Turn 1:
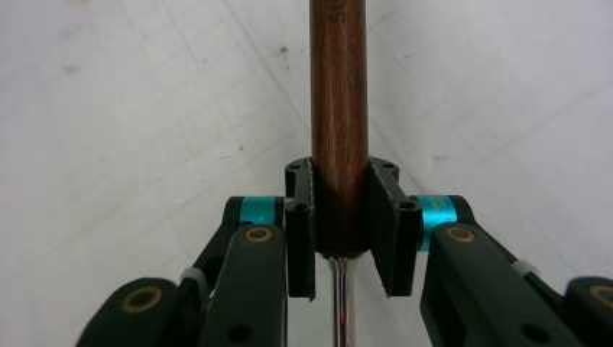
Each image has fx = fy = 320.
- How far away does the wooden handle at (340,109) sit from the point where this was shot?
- As far as I can tell, the wooden handle at (340,109) is 9.2 cm from the camera.
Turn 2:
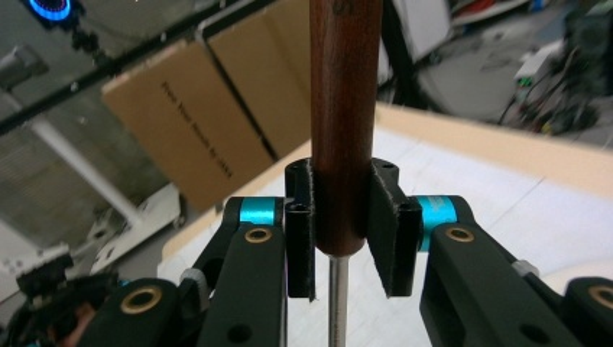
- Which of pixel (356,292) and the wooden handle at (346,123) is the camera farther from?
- Between pixel (356,292) and the wooden handle at (346,123), the more distant from the lens is pixel (356,292).
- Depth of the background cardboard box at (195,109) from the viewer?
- The distance between the camera and the background cardboard box at (195,109) comes out to 191.4 cm.
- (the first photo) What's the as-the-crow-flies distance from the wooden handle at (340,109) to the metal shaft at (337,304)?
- Between the wooden handle at (340,109) and the metal shaft at (337,304), the distance is 5.8 cm.
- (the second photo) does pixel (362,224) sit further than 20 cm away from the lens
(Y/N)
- N.
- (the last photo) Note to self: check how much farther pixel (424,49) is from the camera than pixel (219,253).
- How much farther pixel (424,49) is than pixel (219,253) from the camera: 214.8 cm.
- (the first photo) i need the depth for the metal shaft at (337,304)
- The metal shaft at (337,304) has a depth from the camera of 9.5 cm.
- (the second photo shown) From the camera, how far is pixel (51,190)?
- From the lens, pixel (51,190) is about 237.3 cm away.
